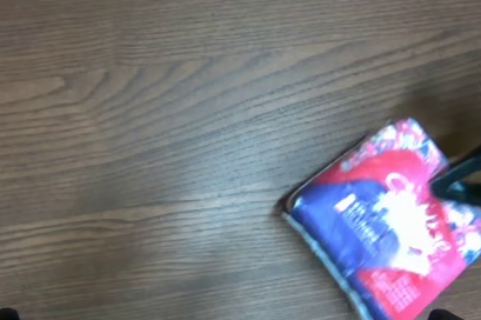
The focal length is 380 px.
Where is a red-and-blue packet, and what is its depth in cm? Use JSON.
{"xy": [395, 240], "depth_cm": 30.3}
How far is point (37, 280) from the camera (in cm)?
32.3
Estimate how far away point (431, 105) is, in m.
0.36
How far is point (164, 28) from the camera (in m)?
0.35
